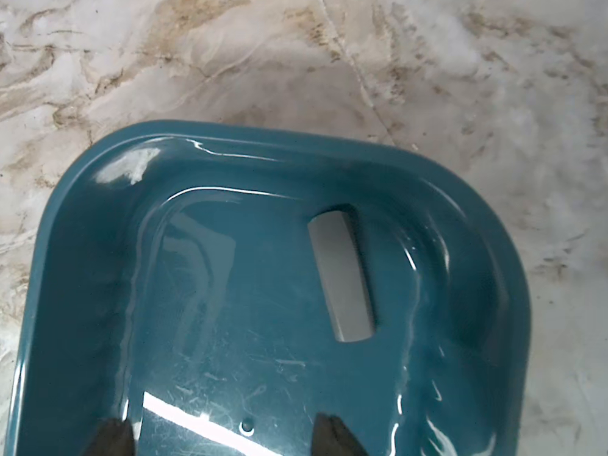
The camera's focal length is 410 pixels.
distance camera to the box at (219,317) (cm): 19.7
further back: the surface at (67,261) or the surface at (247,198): surface at (247,198)
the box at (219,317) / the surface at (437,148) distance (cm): 12.4
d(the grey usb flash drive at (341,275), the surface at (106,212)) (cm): 10.6
